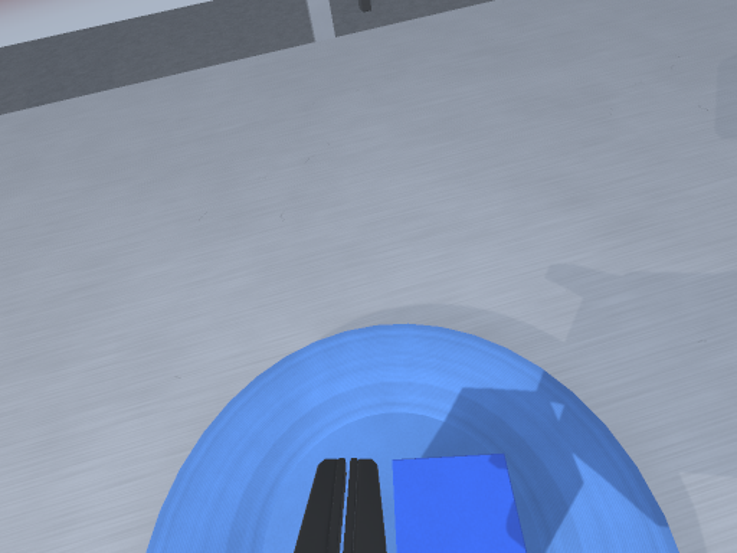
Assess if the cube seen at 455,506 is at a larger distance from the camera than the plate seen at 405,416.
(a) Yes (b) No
b
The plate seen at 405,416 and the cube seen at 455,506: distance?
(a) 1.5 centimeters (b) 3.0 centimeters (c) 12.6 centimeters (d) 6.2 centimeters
d
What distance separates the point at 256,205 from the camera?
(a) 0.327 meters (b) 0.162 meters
a
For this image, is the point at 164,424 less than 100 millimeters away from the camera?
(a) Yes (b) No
b
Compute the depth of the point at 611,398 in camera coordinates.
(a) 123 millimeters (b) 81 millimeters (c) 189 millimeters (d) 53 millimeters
c
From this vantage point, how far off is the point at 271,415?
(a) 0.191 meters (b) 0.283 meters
a
